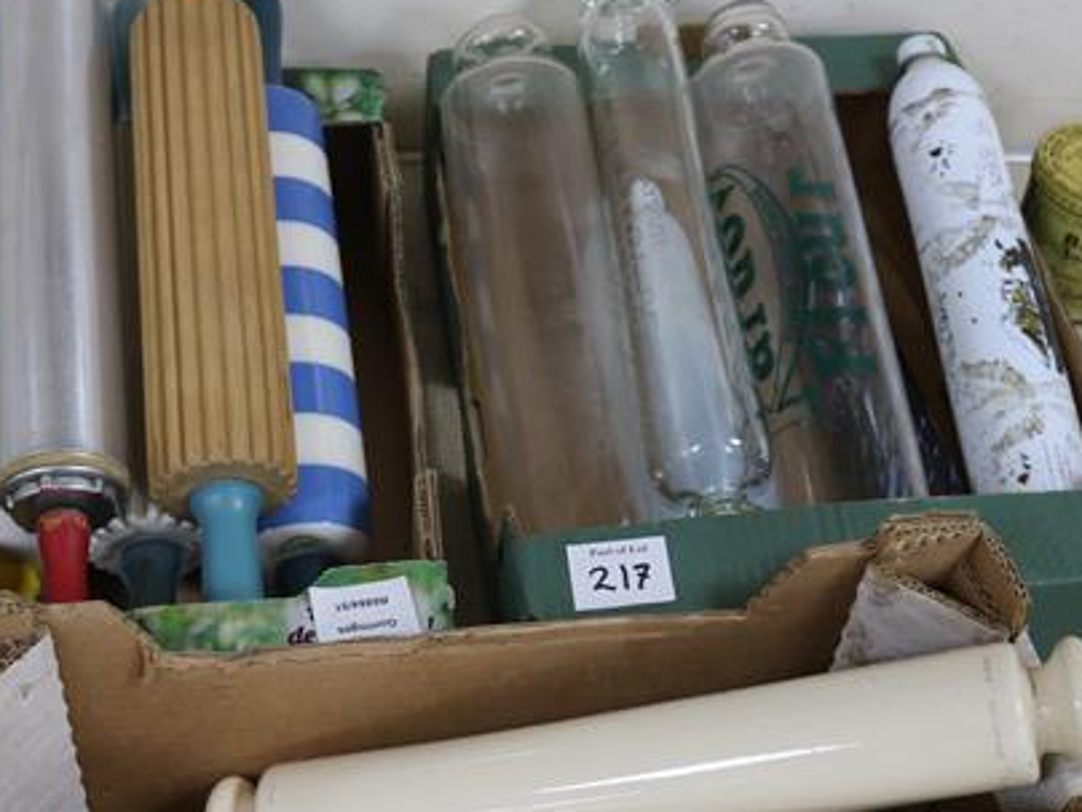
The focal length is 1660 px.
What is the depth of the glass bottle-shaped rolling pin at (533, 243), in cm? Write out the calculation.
Edge pixels: (494, 18), (572, 529)
True size: about 28.2 cm
Size in pixels = sqrt((572 - 494)^2 + (529 - 18)^2) = 517 px
Depth = focal length * true size / size in pixels = 1660 * 28.2 / 517 = 90.5 cm
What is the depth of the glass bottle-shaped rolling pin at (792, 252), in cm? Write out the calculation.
Edge pixels: (738, 0), (855, 500)
True size: about 28.7 cm
Size in pixels = sqrt((855 - 738)^2 + (500 - 0)^2) = 514 px
Depth = focal length * true size / size in pixels = 1660 * 28.7 / 514 = 92.7 cm
